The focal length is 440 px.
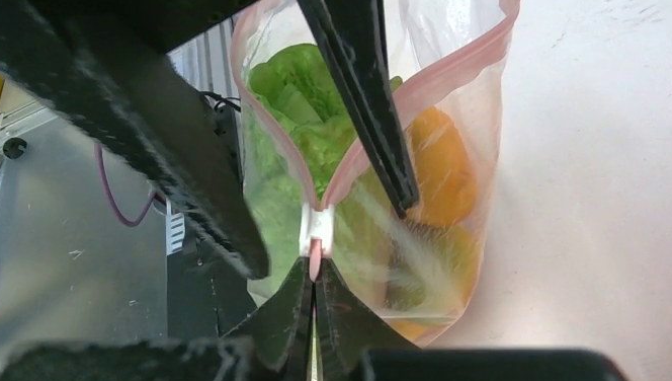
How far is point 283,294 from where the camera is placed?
10.4cm

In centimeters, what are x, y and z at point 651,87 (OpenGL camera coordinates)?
(30.5, 9.9, -43.7)

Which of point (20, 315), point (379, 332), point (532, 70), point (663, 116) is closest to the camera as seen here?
point (379, 332)

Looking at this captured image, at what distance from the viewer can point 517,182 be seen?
0.431m

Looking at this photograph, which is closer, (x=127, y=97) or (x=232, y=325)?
(x=127, y=97)

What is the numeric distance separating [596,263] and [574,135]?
0.436 feet

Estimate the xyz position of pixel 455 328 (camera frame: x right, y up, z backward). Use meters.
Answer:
(0.107, -0.124, -0.388)

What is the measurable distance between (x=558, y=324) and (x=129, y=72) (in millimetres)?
376

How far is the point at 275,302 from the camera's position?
9.8cm

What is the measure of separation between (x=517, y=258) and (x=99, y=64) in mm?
385

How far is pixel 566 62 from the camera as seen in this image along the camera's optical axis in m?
0.481

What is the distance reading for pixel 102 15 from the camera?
10.6 centimetres

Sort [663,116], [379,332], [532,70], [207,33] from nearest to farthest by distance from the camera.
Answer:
1. [379,332]
2. [663,116]
3. [532,70]
4. [207,33]

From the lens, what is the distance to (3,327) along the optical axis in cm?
57.0

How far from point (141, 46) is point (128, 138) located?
0.043 meters

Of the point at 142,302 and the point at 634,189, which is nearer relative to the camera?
the point at 634,189

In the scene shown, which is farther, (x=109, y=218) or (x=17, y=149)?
(x=17, y=149)

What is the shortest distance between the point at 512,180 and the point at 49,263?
2.022ft

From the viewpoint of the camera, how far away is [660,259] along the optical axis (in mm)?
360

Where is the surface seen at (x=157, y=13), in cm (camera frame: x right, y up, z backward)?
(-4.9, 4.8, -11.9)

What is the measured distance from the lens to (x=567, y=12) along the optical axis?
51.4 cm

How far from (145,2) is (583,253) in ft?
1.275

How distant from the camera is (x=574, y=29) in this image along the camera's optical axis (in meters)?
0.499
